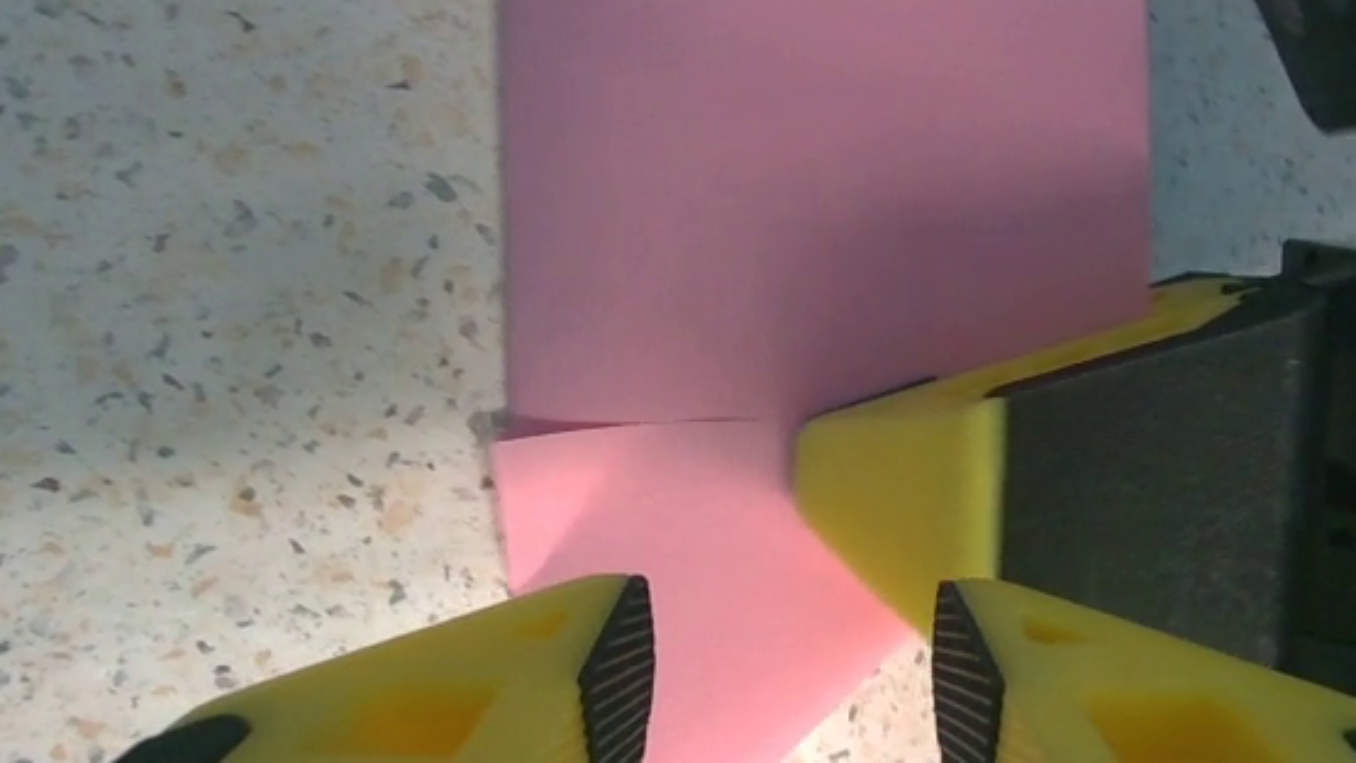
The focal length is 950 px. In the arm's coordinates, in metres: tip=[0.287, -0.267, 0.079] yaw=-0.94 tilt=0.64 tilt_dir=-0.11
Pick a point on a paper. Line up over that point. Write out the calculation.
Paper: at (820, 1)
Where the gripper would land: (609, 482)
Error right in the picture ≈ 0.030 m
Error up in the picture ≈ 0.077 m
Picture right, in the arm's axes = (cos(yaw), sin(yaw)) = (cos(-0.94), sin(-0.94)) = (0.590, -0.808)
Picture up, in the arm's axes = (-sin(yaw), cos(yaw)) = (0.808, 0.590)
Move = error right × picture right + error up × picture up = 0.030 × (0.590, -0.808) + 0.077 × (0.808, 0.590) = (0.080, 0.021) m
Target = tip + move = (0.287, -0.267) + (0.080, 0.021) = (0.367, -0.246) m
Distance to move = √(0.080² + 0.021²) = 0.083 m
Lined up already (within 0.02 m)? 0.083 ≥ 0.02, so no
